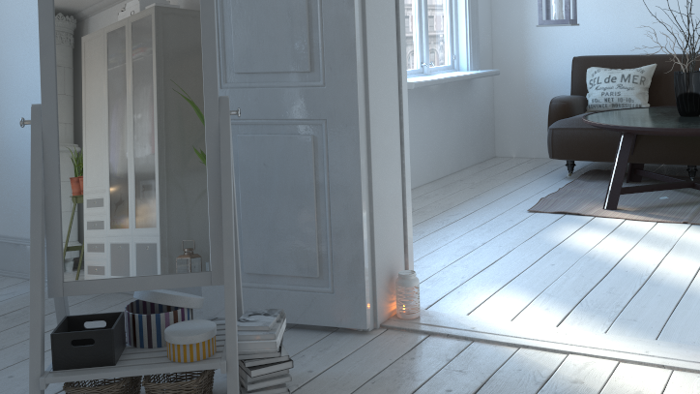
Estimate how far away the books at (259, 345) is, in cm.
254.4
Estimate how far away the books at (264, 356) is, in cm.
254.8
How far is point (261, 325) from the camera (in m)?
2.53
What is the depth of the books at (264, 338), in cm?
253.4
